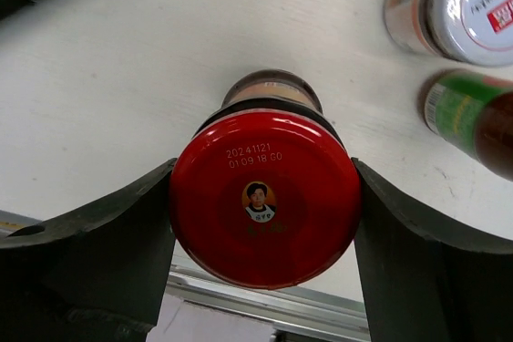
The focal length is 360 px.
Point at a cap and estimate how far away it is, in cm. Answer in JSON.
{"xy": [265, 204], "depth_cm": 11.6}
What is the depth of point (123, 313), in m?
0.092
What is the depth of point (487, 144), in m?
0.188
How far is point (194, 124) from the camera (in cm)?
27.7
